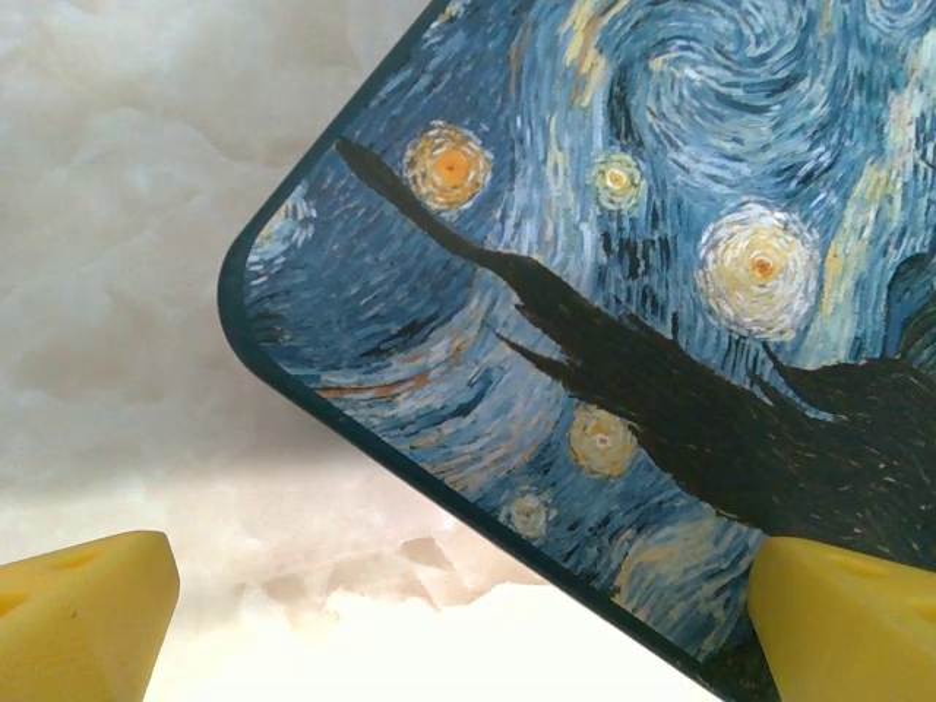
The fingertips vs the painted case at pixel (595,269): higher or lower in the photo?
The fingertips are lower in the photo.
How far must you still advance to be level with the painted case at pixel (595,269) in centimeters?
The painted case is 2.1cm ahead.
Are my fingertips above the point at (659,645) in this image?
Yes.
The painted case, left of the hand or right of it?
From what I can see, right.
